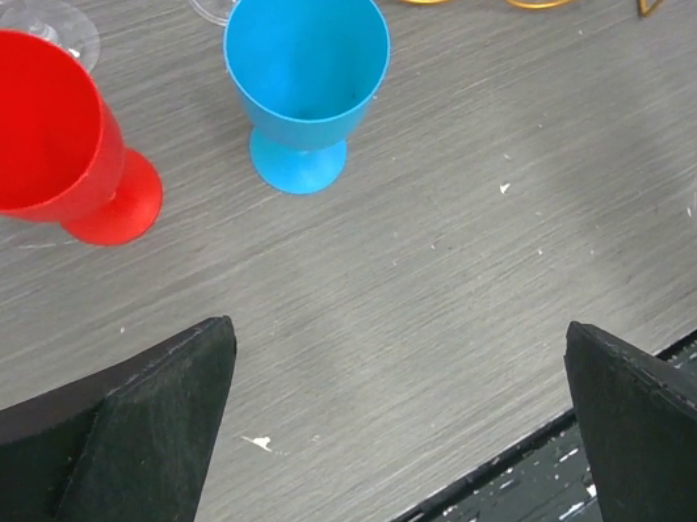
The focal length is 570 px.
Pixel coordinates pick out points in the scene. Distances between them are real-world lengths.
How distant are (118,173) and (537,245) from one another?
12.75 inches

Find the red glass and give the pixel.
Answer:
(11, 125)

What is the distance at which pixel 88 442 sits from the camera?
0.281 feet

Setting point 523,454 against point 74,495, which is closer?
point 74,495

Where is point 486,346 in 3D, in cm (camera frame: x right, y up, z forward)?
(11.3, -7.0, 45.3)

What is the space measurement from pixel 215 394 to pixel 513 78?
435 mm

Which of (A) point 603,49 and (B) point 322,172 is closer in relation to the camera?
(B) point 322,172

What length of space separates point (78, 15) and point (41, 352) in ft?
0.81

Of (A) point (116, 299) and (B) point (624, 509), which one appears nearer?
(B) point (624, 509)

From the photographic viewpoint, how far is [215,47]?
1.486 ft

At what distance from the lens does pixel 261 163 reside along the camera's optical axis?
443mm

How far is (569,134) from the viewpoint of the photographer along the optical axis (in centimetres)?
48.6

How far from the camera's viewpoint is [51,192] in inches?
14.49

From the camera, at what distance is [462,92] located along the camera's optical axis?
47.7 cm

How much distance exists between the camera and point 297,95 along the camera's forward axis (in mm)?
396

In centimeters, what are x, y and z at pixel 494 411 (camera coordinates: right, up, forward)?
(11.8, -12.1, 44.7)

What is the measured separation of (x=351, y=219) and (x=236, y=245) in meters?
0.09

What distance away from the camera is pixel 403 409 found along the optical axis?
438 mm

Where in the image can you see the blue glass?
(307, 66)
